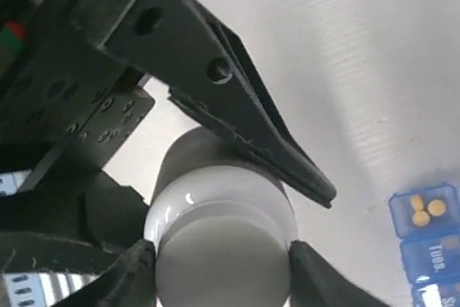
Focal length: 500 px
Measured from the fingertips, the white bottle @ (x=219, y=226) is 1.7 centimetres away.
